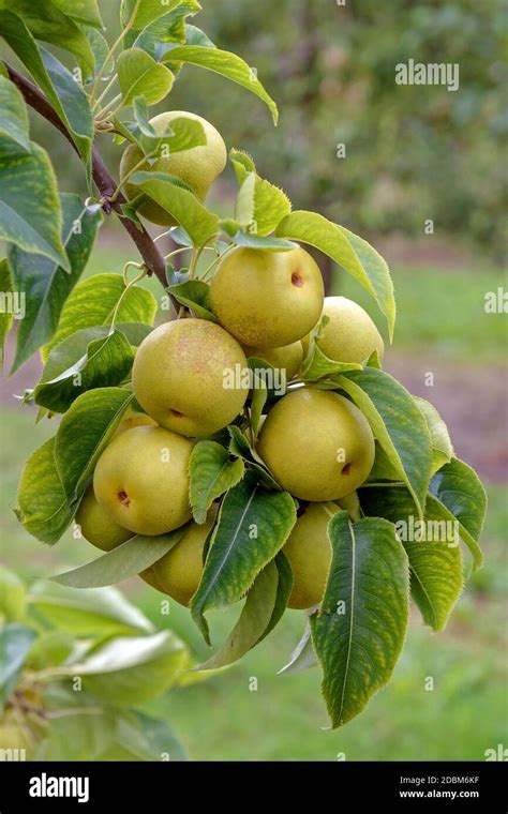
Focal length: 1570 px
**Would the twig at [99, 179] go between two walls 2.1 centimeters apart?**
Yes.

**What gripper opening do I need for the yellow-green pear at [191, 377]?**
Roughly 7.0 centimeters.

**Not the length, the width: how wide is the green leaf at [360, 613]?**
Roughly 5.6 centimeters.

**What would the green leaf at [360, 613] measure tip to tip?**
Roughly 12.2 centimeters.

**Along its longest axis, how long is the cluster of pears at [209, 404]?**
Roughly 28.0 centimeters.

